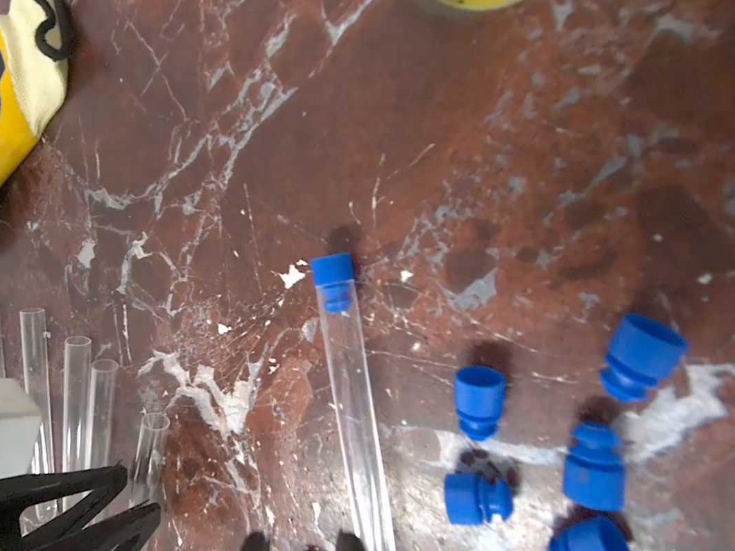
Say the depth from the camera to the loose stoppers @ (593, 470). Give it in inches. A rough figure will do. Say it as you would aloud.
six inches
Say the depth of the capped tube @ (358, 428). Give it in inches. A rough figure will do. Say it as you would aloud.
eight inches
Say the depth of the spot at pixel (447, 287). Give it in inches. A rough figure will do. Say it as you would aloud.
seven inches
